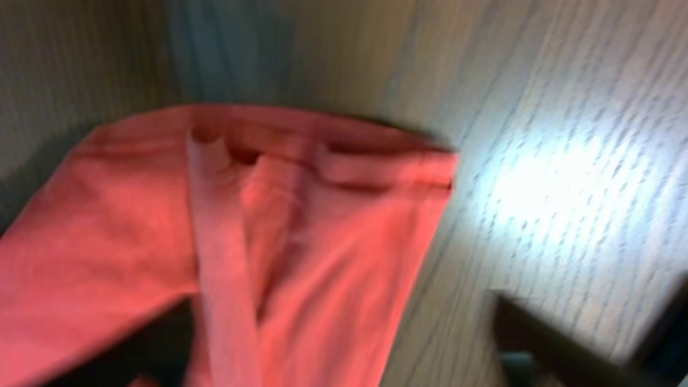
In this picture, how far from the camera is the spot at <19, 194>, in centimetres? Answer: 18.5
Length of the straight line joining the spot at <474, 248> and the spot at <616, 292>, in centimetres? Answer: 7.4
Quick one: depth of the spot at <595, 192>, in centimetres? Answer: 15.2
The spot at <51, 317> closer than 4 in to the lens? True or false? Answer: false
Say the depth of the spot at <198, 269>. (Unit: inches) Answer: 7.3
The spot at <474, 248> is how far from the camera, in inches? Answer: 6.7
